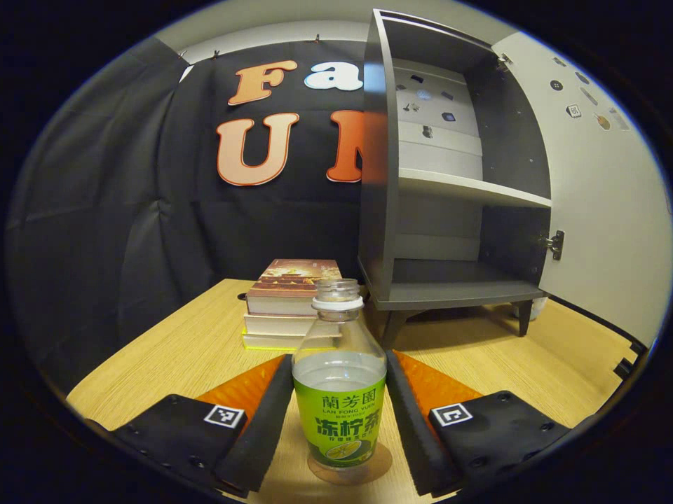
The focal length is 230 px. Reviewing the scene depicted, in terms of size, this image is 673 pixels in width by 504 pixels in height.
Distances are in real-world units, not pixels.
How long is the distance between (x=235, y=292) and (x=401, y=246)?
512 mm

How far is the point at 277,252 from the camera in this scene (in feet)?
2.58

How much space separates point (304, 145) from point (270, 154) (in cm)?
12.6

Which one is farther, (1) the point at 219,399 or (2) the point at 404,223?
(2) the point at 404,223

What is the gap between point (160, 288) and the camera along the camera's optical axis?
0.67 metres

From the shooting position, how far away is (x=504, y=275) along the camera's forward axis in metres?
0.41

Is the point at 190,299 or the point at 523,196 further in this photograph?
the point at 190,299

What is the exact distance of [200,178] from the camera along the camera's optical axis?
2.409ft

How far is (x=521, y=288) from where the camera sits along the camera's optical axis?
323mm

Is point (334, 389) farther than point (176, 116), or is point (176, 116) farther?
point (176, 116)

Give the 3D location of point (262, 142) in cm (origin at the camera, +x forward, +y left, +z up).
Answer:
(70.0, 27.0, 45.7)

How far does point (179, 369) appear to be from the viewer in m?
0.25

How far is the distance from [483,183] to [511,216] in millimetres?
245

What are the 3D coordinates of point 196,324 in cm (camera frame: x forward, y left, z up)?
(40.8, 31.4, -18.4)

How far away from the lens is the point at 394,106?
0.27m

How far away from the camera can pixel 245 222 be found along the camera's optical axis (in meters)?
0.77

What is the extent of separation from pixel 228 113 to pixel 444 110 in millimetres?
805
